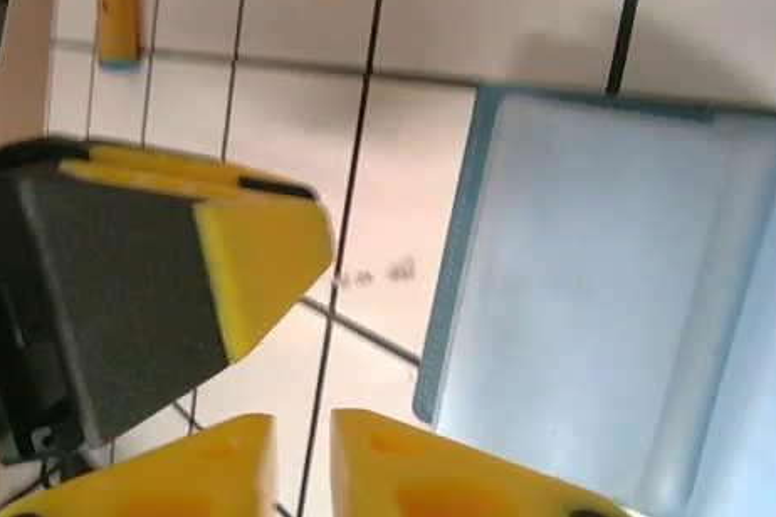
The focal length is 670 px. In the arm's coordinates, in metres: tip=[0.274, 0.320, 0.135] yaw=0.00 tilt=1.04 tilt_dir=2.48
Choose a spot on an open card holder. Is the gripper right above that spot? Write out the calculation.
Open card holder: pixel (644, 296)
Going straight down, the gripper lands at: (672, 365)
Gap right in the image ≈ -0.006 m
Gap up in the image ≈ 0.016 m
Image right, in the arm's axes = (cos(yaw), sin(yaw)) = (cos(0.00), sin(0.00)) = (1.000, 0.000)
Image up, in the arm's axes = (-sin(yaw), cos(yaw)) = (0.000, 1.000)
Move = gap right · image right + gap up · image up = -0.006 · (1.000, 0.000) + 0.016 · (0.000, 1.000) = (-0.006, 0.016) m
Target = tip + move = (0.274, 0.320) + (-0.006, 0.016) = (0.268, 0.336) m
Length of the move = √((-0.006)² + 0.016²) = 0.017 m
Lined up (within 0.02 m)? 0.017 < 0.02, so yes
